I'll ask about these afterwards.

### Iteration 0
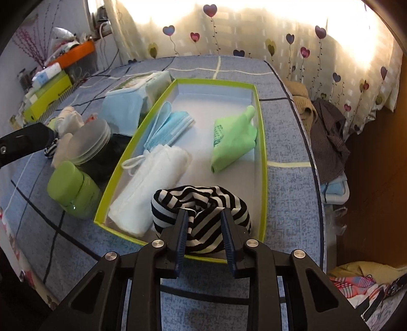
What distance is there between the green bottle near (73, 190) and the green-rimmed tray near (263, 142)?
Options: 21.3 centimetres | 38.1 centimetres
21.3 centimetres
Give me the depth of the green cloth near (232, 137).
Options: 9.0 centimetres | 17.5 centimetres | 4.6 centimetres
17.5 centimetres

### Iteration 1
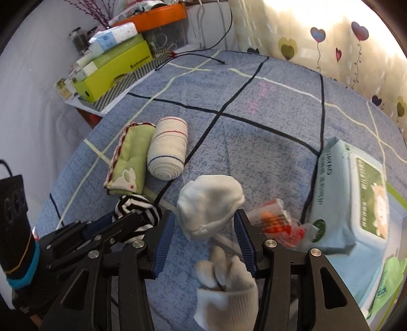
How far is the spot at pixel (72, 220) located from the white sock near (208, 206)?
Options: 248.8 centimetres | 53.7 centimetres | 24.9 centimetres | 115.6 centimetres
24.9 centimetres
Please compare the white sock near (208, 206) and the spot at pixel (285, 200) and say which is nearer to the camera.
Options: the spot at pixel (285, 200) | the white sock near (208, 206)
the white sock near (208, 206)

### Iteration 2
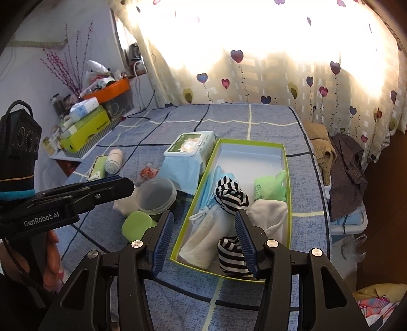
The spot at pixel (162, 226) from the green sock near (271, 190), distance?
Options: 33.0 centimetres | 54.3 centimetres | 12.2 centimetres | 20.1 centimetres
20.1 centimetres
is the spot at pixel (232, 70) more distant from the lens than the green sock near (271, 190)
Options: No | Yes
Yes

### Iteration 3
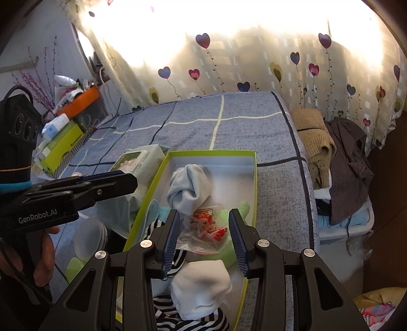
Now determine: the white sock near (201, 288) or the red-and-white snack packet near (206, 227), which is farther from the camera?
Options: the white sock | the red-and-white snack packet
the red-and-white snack packet

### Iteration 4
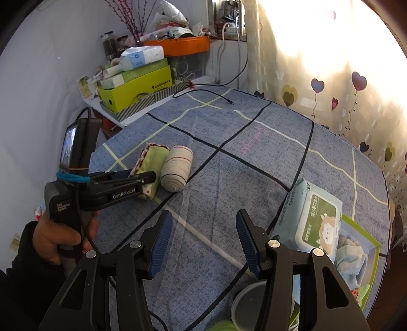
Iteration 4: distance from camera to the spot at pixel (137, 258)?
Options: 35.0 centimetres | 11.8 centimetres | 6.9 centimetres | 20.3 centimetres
6.9 centimetres

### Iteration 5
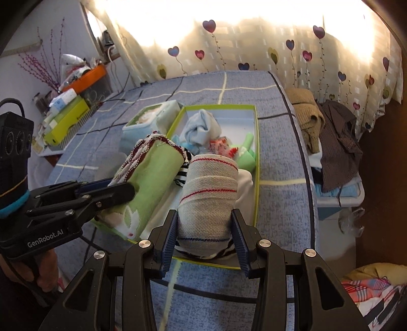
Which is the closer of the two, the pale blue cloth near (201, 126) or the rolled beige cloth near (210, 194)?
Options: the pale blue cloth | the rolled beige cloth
the rolled beige cloth
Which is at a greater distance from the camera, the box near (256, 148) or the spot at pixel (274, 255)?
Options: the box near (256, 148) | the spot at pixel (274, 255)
the box near (256, 148)
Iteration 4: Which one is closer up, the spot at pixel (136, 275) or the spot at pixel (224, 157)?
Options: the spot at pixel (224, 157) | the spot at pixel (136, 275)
the spot at pixel (136, 275)
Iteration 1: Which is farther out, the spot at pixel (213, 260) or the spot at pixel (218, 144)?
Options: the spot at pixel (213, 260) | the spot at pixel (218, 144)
the spot at pixel (218, 144)
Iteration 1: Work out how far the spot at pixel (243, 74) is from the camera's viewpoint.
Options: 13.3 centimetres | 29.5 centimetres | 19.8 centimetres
29.5 centimetres
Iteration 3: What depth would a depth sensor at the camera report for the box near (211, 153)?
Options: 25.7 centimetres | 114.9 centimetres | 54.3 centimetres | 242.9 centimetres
25.7 centimetres
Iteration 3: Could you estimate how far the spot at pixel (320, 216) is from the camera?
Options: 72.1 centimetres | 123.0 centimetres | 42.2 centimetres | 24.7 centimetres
42.2 centimetres
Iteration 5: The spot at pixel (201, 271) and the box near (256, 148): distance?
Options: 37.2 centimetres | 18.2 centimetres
18.2 centimetres
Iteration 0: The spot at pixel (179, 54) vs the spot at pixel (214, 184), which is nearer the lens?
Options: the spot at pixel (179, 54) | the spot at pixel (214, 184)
the spot at pixel (214, 184)
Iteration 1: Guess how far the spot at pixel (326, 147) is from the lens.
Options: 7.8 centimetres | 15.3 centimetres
15.3 centimetres
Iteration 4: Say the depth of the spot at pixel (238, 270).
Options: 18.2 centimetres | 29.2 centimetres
18.2 centimetres
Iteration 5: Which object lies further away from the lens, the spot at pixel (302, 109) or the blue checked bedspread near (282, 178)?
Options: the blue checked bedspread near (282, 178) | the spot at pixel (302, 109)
the spot at pixel (302, 109)
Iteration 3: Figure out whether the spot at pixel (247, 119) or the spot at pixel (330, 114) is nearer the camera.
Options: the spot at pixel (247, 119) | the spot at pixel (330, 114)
the spot at pixel (247, 119)
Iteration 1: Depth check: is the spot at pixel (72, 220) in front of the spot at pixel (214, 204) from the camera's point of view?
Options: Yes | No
No
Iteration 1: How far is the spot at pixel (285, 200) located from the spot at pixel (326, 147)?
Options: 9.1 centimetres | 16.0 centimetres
9.1 centimetres
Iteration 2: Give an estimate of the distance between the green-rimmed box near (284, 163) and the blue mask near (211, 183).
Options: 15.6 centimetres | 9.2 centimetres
15.6 centimetres
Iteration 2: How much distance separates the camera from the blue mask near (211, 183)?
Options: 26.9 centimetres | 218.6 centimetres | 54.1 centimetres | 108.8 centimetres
26.9 centimetres
